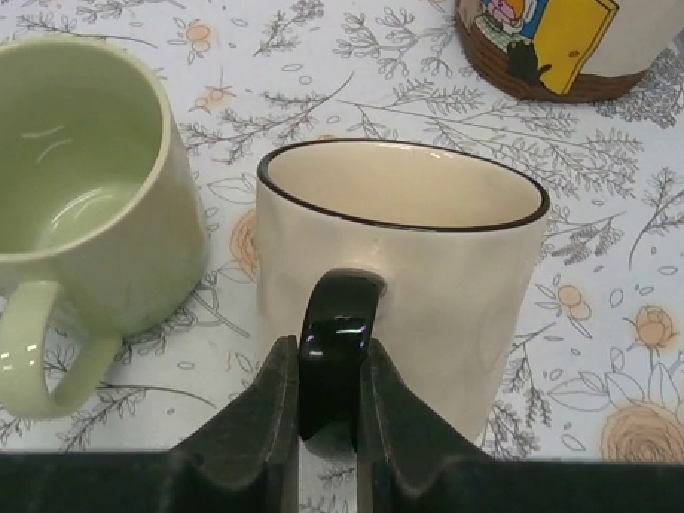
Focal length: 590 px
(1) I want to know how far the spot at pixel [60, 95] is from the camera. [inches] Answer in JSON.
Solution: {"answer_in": 9}
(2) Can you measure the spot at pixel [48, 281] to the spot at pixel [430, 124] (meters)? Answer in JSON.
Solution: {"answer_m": 0.20}
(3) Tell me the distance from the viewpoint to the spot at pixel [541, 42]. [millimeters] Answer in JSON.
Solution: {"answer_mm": 280}
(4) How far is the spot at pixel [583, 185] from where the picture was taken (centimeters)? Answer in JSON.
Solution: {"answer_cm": 29}
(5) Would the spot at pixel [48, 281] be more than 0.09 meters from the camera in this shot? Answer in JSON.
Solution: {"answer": true}
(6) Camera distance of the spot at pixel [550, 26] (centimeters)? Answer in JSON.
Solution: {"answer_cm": 27}
